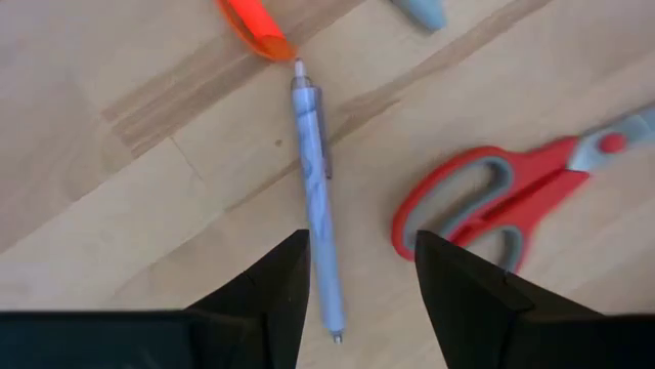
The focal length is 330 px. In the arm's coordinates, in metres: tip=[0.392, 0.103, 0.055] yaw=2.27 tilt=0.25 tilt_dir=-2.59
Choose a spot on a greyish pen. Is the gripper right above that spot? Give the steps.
Greyish pen: pixel (315, 185)
Going straight down, the gripper lands at: (345, 208)
Offset right in the picture ~ -0.015 m
Offset up in the picture ~ 0.013 m
Picture right, in the arm's axes = (cos(yaw), sin(yaw)) = (cos(2.27), sin(2.27)) = (-0.644, 0.765)
Picture up, in the arm's axes = (-sin(yaw), cos(yaw)) = (-0.765, -0.644)
Move = offset right * picture right + offset up * picture up = -0.015 * (-0.644, 0.765) + 0.013 * (-0.765, -0.644) = (0.000, -0.020) m
New position = tip + move = (0.392, 0.103) + (0.000, -0.020) = (0.392, 0.083) m
Distance to move = sqrt(0.000**2 + (-0.020)**2) = 0.02000 m
Lined up (within 0.02 m)? 0.02000 >= 0.02, so no
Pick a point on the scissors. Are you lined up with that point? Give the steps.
Scissors: pixel (481, 200)
Going straight down, the gripper lands at: (345, 208)
Offset right in the picture ~ 0.068 m
Offset up in the picture ~ 0.004 m
Picture right, in the arm's axes = (cos(yaw), sin(yaw)) = (cos(2.27), sin(2.27)) = (-0.644, 0.765)
Picture up, in the arm's axes = (-sin(yaw), cos(yaw)) = (-0.765, -0.644)
Move = offset right * picture right + offset up * picture up = 0.068 * (-0.644, 0.765) + 0.004 * (-0.765, -0.644) = (-0.047, 0.049) m
New position = tip + move = (0.392, 0.103) + (-0.047, 0.049) = (0.345, 0.152) m
Distance to move = sqrt((-0.047)**2 + 0.049**2) = 0.068 m
Lined up (within 0.02 m)? 0.068 >= 0.02, so no
